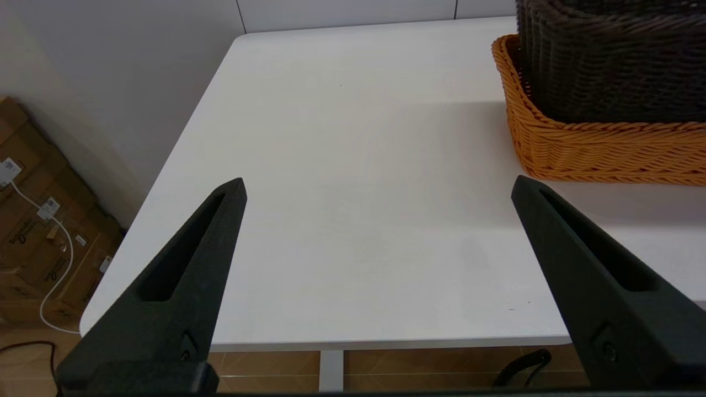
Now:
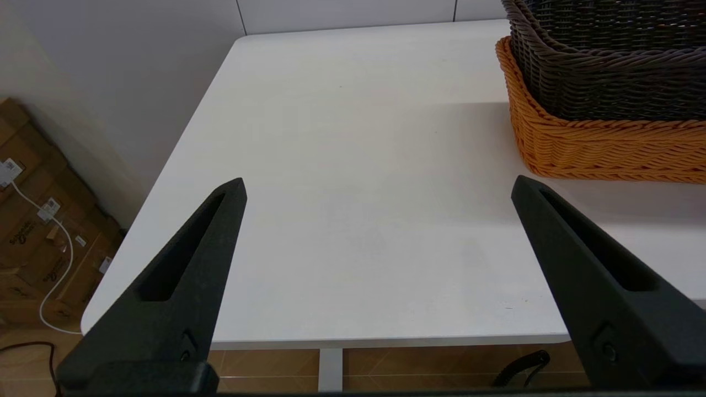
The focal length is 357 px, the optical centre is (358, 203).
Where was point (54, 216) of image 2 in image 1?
[54, 215]
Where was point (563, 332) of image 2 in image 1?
[564, 333]
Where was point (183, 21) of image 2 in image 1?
[182, 19]
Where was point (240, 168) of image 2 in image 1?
[239, 168]
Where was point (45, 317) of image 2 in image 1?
[45, 317]
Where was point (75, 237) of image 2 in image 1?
[75, 236]
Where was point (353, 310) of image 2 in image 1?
[353, 312]
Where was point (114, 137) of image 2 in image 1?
[113, 136]
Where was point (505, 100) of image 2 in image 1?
[502, 100]
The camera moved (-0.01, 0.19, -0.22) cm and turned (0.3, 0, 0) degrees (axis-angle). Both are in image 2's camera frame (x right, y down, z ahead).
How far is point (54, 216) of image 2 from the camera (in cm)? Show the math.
Same point in image 1: (54, 215)
Lens distortion: small
Corrected for the turn = (54, 215) rotated by (-0.3, 0, 0) degrees = (54, 217)
Shift in y = 217 - 216 = 1 px, too small to triangulate
Estimated depth ≈ 101.2 cm
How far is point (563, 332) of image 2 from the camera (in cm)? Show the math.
Same point in image 1: (564, 333)
Lens distortion: small
Corrected for the turn = (564, 333) rotated by (-0.3, 0, 0) degrees = (564, 335)
Shift in y = 335 - 332 = 3 px, too small to triangulate
Estimated depth ≈ 27.3 cm
